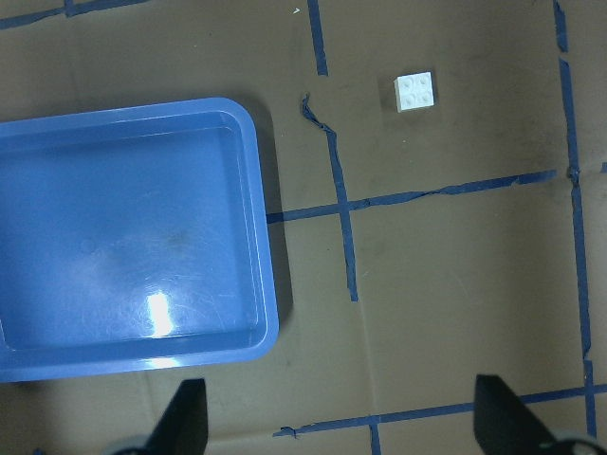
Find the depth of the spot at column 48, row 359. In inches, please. About 18.5 in.
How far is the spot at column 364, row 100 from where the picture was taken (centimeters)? 44.7 cm or so.
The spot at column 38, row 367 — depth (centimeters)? It's roughly 46.1 cm from the lens.
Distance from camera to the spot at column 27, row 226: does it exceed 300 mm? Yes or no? yes
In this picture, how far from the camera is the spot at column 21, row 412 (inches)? Estimated at 19.7 in.
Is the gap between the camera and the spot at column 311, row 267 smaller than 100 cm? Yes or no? yes
